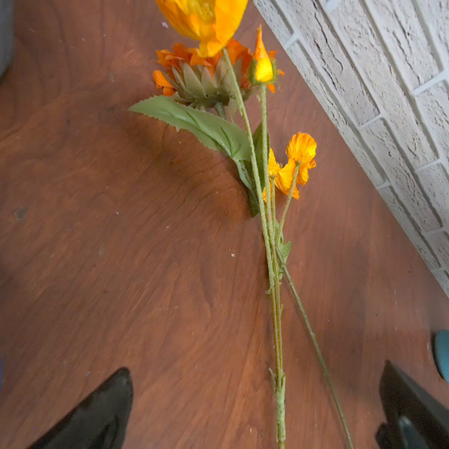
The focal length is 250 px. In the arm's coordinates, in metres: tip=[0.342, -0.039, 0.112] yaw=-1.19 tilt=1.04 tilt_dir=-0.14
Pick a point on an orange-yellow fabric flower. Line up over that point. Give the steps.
Orange-yellow fabric flower: pixel (302, 145)
Where the gripper would land: (153, 364)
Gap right in the image ≈ 0.124 m
Gap up in the image ≈ 0.207 m
Image right, in the arm's axes = (cos(yaw), sin(yaw)) = (cos(-1.19), sin(-1.19)) = (0.372, -0.928)
Image up, in the arm's axes = (-sin(yaw), cos(yaw)) = (0.928, 0.372)
Move = gap right * image right + gap up * image up = 0.124 * (0.372, -0.928) + 0.207 * (0.928, 0.372) = (0.238, -0.038) m
Target = tip + move = (0.342, -0.039) + (0.238, -0.038) = (0.580, -0.077) m
Length of the move = sqrt(0.238^2 + (-0.038)^2) = 0.241 m
Lined up before the move (within 0.02 m)? 0.241 >= 0.02, so no
